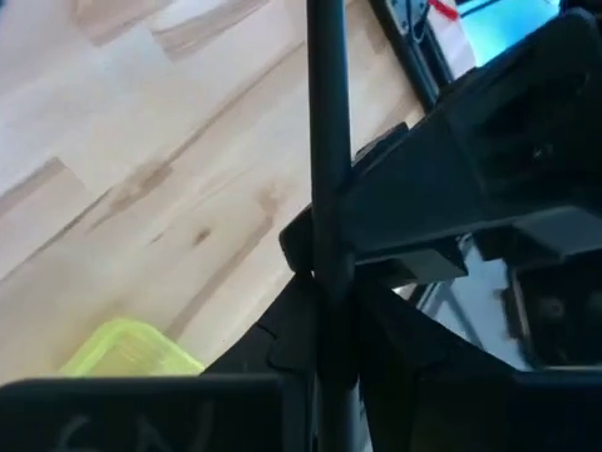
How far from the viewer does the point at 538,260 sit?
0.151 m

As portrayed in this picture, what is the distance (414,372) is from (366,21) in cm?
53.8

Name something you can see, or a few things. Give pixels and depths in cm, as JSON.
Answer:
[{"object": "black pen", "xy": [326, 126], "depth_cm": 9.8}]

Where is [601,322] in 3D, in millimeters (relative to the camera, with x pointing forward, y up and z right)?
(139, -33, 103)

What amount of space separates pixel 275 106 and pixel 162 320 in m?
0.240

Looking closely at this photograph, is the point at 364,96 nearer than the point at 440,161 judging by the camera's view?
No

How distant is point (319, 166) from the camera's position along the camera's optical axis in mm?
98

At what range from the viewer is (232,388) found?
35 mm

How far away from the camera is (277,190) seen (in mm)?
433

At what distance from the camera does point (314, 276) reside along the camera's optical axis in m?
0.096

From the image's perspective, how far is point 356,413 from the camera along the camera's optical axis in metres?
0.094

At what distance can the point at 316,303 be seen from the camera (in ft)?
0.286

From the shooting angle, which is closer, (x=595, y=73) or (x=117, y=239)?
(x=595, y=73)

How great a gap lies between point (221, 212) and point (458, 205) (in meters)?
0.317

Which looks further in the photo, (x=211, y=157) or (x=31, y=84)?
(x=211, y=157)

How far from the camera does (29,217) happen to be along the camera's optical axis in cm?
29.6

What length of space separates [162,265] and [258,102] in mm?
189

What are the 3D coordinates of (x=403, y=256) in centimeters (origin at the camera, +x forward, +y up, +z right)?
(13.9, -1.0, 3.5)
